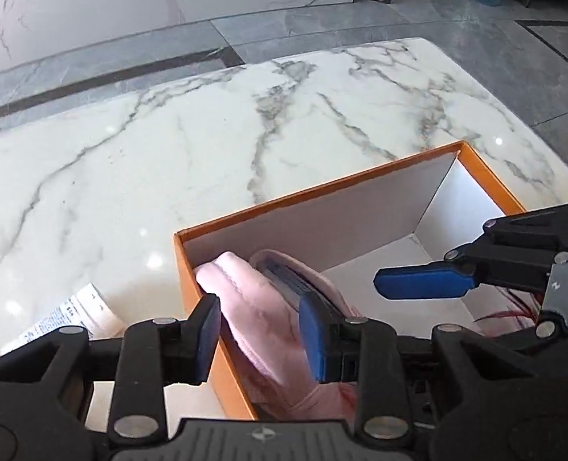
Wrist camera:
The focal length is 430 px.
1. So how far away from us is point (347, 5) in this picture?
152.5 centimetres or so.
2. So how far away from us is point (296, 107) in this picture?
45.9 centimetres or so.
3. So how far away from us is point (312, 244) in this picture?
28.3 centimetres or so.
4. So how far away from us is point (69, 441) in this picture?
5.3 centimetres or so.
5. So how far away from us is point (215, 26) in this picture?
130.2 centimetres or so.
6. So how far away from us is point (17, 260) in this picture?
30.8 centimetres or so.
